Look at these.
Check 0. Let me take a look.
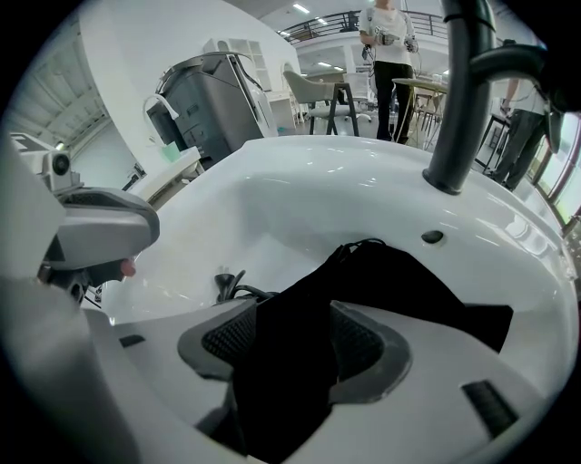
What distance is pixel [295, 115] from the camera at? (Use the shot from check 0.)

Somewhere near 227 cm.

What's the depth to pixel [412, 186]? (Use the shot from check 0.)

Looks like 10 cm.

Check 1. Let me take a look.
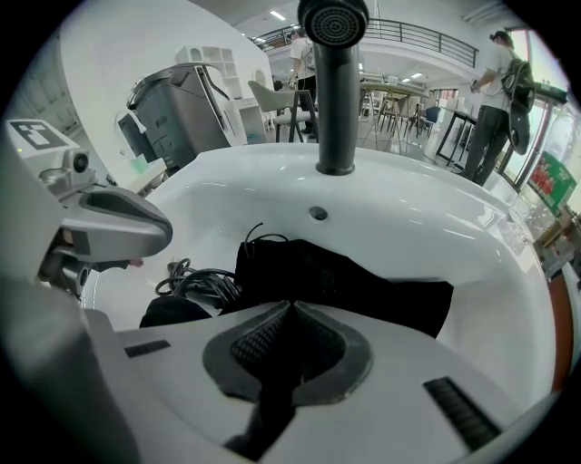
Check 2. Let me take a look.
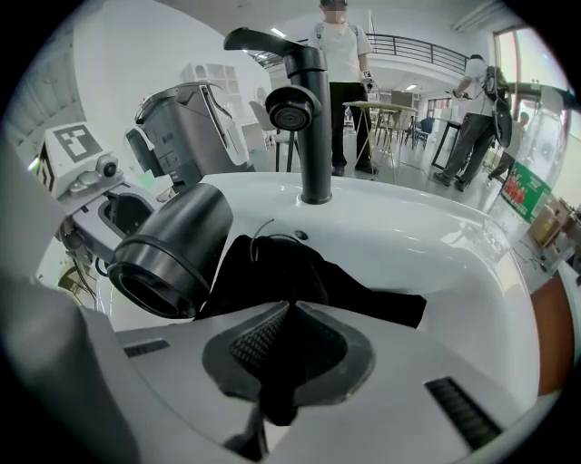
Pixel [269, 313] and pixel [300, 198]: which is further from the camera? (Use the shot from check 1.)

Pixel [300, 198].

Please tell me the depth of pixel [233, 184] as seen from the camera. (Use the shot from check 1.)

It's 18 cm away.

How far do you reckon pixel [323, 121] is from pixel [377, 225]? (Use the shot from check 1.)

Close to 11 cm.

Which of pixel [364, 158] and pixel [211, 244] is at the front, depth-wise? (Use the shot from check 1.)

pixel [364, 158]

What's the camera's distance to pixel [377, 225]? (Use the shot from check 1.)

Its depth is about 12 cm.

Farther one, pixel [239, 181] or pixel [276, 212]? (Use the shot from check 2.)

Pixel [239, 181] lies farther out.

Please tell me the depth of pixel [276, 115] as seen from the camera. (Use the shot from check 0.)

204 cm from the camera.

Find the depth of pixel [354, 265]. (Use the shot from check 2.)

Looks like 17 cm.

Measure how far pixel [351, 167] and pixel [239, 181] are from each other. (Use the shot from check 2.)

I get 149 cm.

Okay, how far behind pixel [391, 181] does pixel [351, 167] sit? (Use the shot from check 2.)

Close to 26 cm.

